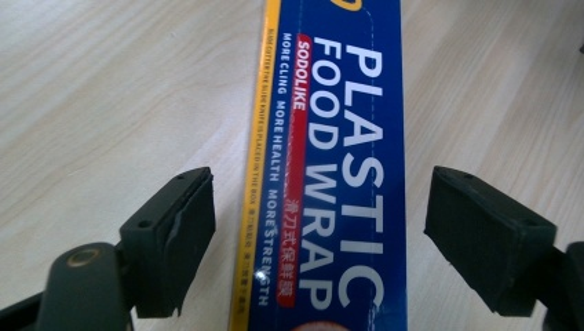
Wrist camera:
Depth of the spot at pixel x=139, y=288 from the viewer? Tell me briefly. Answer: 6.4 cm or so.
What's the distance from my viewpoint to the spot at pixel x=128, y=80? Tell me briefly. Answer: 13.9 cm.
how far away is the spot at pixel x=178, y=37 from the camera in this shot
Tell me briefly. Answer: 14.9 cm.
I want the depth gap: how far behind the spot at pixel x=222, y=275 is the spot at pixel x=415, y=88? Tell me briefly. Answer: Close to 4.2 cm.
